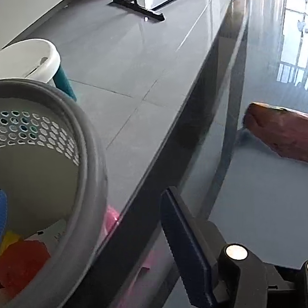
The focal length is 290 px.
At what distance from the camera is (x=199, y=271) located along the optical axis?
3.15 inches

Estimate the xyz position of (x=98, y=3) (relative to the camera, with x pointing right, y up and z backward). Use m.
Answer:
(-0.253, 0.762, -1.318)

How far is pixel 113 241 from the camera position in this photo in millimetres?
190

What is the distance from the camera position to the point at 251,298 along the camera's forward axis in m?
0.066

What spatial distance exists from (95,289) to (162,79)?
0.835m

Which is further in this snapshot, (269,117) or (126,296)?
(269,117)

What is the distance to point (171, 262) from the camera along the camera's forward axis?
18.0cm

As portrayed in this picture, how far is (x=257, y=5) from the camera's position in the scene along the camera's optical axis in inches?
13.71

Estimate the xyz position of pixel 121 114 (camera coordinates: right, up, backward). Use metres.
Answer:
(-0.097, 0.117, -0.860)

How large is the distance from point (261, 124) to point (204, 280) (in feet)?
0.470

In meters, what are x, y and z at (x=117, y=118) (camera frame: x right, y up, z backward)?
(-0.109, 0.105, -0.853)

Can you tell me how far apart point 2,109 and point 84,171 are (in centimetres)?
16.3

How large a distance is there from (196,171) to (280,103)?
10.8cm

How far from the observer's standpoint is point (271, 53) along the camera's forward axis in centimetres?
28.8

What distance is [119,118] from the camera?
85.3 cm

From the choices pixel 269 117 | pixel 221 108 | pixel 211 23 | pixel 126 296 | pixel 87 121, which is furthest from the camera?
pixel 211 23

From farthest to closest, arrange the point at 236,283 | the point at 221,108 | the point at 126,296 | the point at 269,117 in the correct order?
the point at 221,108 → the point at 269,117 → the point at 126,296 → the point at 236,283

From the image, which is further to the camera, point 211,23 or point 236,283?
point 211,23

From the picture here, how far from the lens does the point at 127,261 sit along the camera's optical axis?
7.18 inches

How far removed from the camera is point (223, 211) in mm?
196

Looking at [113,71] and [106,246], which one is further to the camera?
[113,71]

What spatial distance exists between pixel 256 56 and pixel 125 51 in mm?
837

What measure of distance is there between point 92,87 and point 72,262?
2.801 feet
